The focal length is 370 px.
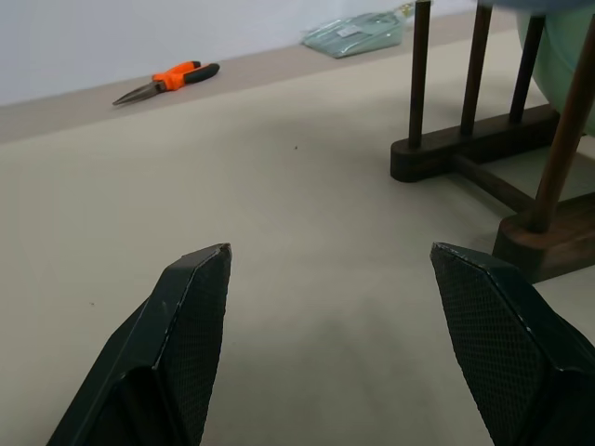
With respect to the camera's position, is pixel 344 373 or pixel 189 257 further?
pixel 344 373

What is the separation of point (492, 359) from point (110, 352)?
2.83 inches

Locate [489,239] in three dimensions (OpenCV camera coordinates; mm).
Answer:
(93, 7, 176)

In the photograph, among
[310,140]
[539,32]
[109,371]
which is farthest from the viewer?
[310,140]

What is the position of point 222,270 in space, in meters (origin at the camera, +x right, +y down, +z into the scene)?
(-0.020, 0.012, 0.097)

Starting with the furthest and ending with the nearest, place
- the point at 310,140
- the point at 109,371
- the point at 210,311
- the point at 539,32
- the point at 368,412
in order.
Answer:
the point at 310,140 > the point at 539,32 > the point at 368,412 > the point at 210,311 > the point at 109,371

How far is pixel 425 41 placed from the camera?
19.4 cm

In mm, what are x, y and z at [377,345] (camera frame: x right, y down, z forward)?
(29, 43, 131)

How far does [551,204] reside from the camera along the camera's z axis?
0.14 meters

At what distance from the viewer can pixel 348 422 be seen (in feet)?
0.35

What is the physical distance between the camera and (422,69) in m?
0.20

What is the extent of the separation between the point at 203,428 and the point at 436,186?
18.9 cm

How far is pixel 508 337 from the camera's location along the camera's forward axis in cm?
6.8

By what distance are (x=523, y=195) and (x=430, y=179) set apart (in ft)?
0.20

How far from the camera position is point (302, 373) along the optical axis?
0.12m

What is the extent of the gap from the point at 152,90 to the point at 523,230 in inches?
17.71

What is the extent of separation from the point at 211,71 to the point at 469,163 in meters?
0.41

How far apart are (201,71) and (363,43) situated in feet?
0.74

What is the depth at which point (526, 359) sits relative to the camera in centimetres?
6.3

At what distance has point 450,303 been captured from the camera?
0.309ft

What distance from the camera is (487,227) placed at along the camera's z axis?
0.18 m

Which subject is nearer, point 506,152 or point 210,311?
point 210,311
